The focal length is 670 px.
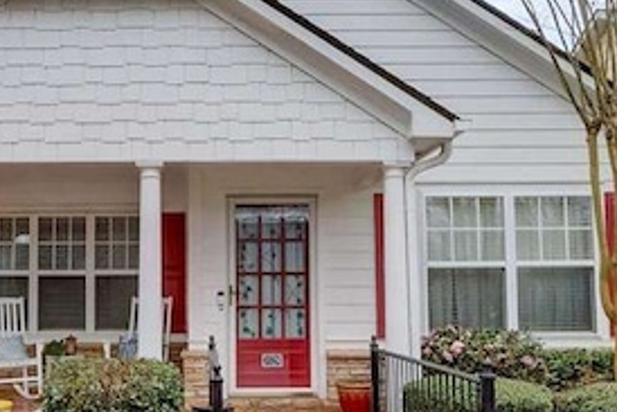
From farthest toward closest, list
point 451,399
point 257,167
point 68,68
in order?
1. point 257,167
2. point 68,68
3. point 451,399

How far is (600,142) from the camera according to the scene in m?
8.40

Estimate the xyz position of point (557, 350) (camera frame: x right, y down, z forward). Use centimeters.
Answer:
(273, 165, 796)

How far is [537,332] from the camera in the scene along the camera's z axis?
316 inches

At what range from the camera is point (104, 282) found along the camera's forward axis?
8476 millimetres

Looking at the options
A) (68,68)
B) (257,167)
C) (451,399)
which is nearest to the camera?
(451,399)

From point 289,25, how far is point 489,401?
387 centimetres

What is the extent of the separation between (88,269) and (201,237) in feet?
6.36

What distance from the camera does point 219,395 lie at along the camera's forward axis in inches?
132

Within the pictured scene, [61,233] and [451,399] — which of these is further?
[61,233]

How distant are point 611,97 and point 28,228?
21.9ft

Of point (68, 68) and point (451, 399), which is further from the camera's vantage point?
point (68, 68)

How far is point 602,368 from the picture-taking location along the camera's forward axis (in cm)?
768

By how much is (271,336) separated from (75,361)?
3.15 meters

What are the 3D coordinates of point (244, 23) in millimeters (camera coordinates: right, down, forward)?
(-631, -1663, 6360)

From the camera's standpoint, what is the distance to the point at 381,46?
28.2ft

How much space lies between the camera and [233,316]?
7566mm

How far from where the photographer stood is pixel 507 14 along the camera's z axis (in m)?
8.37

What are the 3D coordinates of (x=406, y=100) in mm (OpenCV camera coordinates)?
(817, -914, 6276)

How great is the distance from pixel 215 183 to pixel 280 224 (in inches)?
35.4

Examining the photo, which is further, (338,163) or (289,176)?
(289,176)

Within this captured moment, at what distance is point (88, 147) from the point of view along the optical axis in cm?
594

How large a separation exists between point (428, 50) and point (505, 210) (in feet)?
6.94
